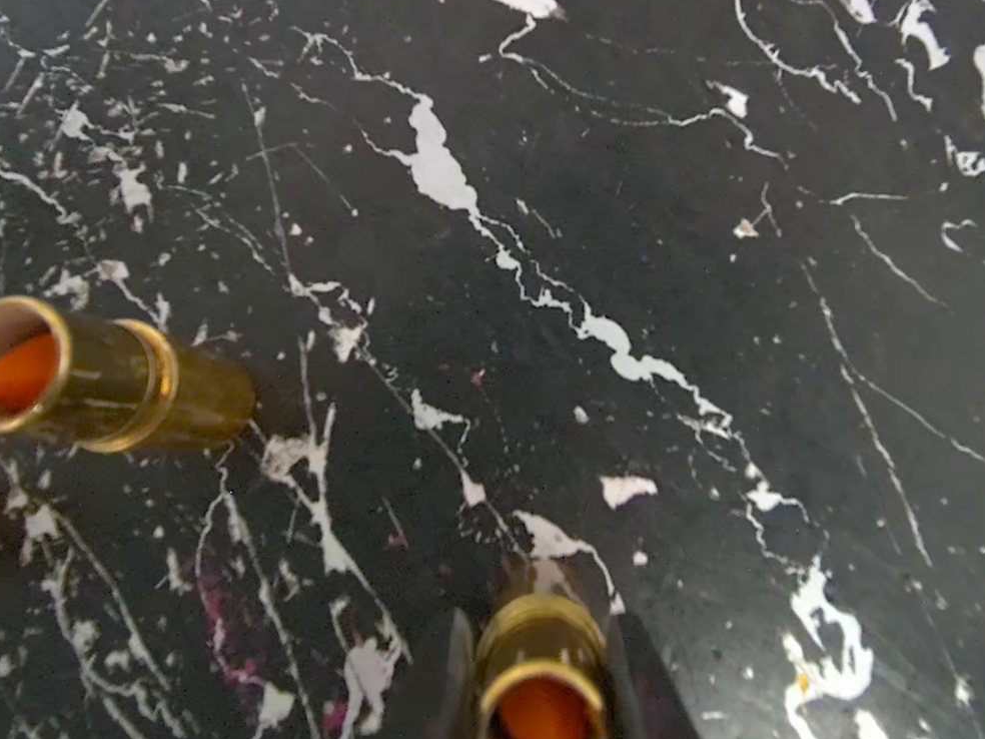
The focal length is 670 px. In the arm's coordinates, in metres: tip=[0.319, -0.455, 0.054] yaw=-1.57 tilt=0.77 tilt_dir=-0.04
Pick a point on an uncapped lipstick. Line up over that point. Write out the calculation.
Uncapped lipstick: at (543, 709)
Where the gripper would land: (545, 653)
Gap right in the image ~ -0.001 m
Gap up in the image ~ -0.004 m
Image right, in the arm's axes = (cos(yaw), sin(yaw)) = (cos(-1.57), sin(-1.57)) = (0.001, -1.000)
Image up, in the arm's axes = (-sin(yaw), cos(yaw)) = (1.000, 0.001)
Move = gap right * image right + gap up * image up = -0.001 * (0.001, -1.000) + (-0.004) * (1.000, 0.001) = (-0.004, 0.001) m
Target = tip + move = (0.319, -0.455) + (-0.004, 0.001) = (0.315, -0.454) m
Length of the move = sqrt((-0.004)**2 + 0.001**2) = 0.004 m
Lined up to begin with (within 0.02 m)? 0.004 < 0.02, so yes
